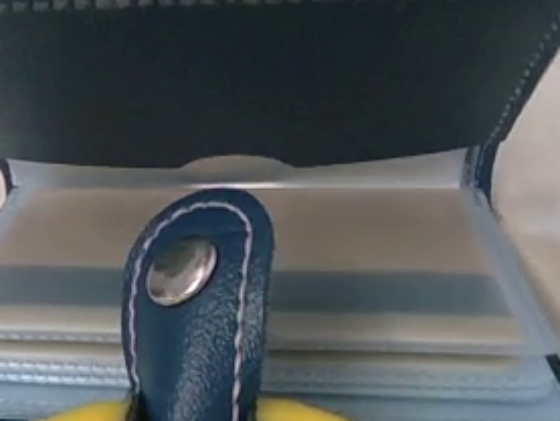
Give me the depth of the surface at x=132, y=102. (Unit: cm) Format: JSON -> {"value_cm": 12.2}
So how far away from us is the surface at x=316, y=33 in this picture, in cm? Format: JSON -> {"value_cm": 10.8}
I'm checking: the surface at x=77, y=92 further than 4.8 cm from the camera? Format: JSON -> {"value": true}
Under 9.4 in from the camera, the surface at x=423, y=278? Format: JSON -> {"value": true}
